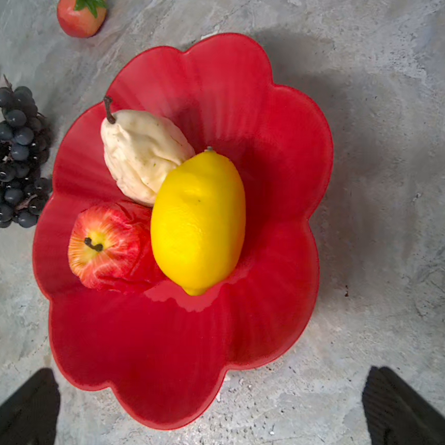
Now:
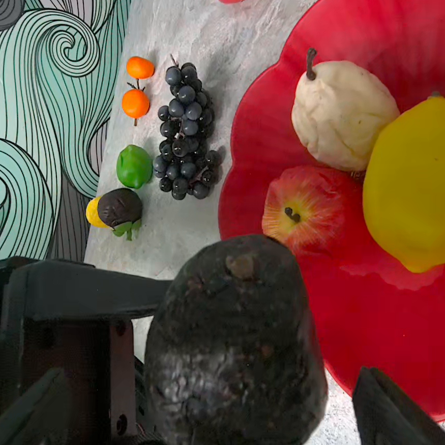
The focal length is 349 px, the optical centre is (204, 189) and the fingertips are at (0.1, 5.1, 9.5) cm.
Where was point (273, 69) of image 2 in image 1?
[97, 107]
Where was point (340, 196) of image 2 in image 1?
[135, 228]
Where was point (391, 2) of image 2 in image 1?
[191, 69]
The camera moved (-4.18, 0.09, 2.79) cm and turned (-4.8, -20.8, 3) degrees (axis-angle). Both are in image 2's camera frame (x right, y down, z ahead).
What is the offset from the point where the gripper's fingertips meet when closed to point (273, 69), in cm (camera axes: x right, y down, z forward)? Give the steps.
Match in image 1: (97, 107)
Lens distortion: small
Corrected for the turn = (97, 107) rotated by (4.8, 20.8, -3) degrees = (221, 82)
Disparity in x = 221 - 273 = -52 px
Pixels from centre = 221 - 204 = 17 px
Depth = (focal length * move right - pixels from centre * move ahead) / disparity = (349 * (-4.18) - 17 * 2.79) / (-52) = (-1458.82 - 47.43) / (-52) = -1506.25 / (-52) = 29.0 cm
Right of the camera: about 5.7 cm
Down from the camera: about -9.3 cm
Offset = (right, down, depth) - fingertips = (5.7, -9.3, 29.0) - (0.1, 5.1, 9.5) = (5.6, -14.4, 19.5) cm
Would closing now pinch that exact spot? no
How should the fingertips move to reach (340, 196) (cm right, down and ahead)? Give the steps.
Match in image 1: (135, 228)
Lens distortion: small
Corrected for the turn = (135, 228) rotated by (4.8, 20.8, -3) degrees = (265, 198)
Disparity in x = 265 - 340 = -75 px
Pixels from centre = 265 - 204 = 61 px
Depth = (focal length * move right - pixels from centre * move ahead) / disparity = (349 * (-4.18) - 61 * 2.79) / (-75) = (-1458.82 - 170.19) / (-75) = -1629.01 / (-75) = 21.7 cm
Right of the camera = (x - centre x) * depth / focal length = (340 - 204) * 21.7 / 349 = 8.5 cm
Down from the camera = (y - centre y) * depth / focal length = (196 - 189) * 21.7 / 349 = 0.4 cm
Offset = (right, down, depth) - fingertips = (8.5, 0.4, 21.7) - (0.1, 5.1, 9.5) = (8.4, -4.7, 12.2) cm
Would closing now pinch that exact spot? no
